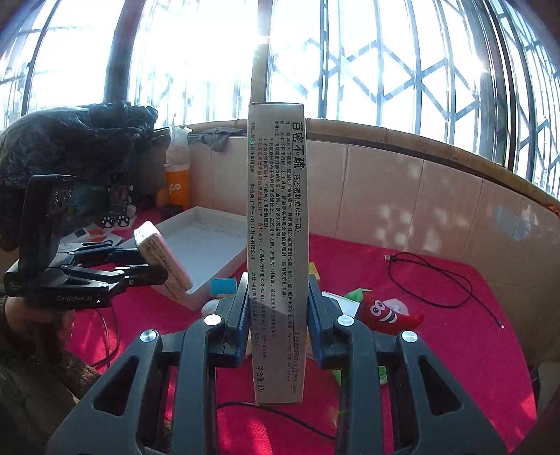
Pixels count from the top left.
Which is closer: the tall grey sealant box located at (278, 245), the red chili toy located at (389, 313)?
The tall grey sealant box
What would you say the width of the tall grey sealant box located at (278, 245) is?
2.6 centimetres
